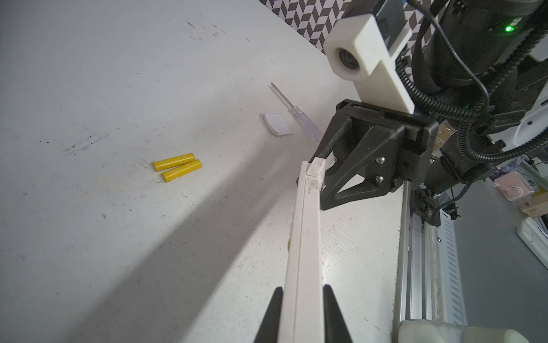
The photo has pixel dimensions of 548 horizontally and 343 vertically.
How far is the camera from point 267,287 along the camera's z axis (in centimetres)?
21.1

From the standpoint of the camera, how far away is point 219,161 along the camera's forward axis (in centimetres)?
26.1

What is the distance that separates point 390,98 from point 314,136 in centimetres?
21.4

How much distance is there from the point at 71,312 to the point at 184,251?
0.08 m

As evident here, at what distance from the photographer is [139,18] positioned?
13.00 inches

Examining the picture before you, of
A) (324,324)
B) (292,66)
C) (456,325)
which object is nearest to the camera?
(324,324)

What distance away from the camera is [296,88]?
0.43m

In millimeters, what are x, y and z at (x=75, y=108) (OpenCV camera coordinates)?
(-249, -83, 218)

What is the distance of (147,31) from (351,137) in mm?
385

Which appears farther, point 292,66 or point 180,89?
point 292,66

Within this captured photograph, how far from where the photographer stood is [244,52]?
0.41 m

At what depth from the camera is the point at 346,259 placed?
27.2 cm

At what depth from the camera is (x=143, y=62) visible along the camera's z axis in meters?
0.29

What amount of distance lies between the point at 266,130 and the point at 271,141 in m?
0.02

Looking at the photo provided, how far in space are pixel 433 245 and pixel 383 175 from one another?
280mm

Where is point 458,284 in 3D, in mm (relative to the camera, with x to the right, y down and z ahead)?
(288, 159, 343)

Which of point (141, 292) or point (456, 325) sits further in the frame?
point (456, 325)

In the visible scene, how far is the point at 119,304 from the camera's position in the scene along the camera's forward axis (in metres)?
0.16

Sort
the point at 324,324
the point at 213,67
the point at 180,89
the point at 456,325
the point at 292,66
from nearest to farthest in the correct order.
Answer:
the point at 324,324 → the point at 456,325 → the point at 180,89 → the point at 213,67 → the point at 292,66

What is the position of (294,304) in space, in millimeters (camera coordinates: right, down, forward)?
(0, 38, 67)

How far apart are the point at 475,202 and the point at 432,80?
516mm

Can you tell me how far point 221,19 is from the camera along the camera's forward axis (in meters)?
0.44

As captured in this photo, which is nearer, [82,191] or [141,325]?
[141,325]
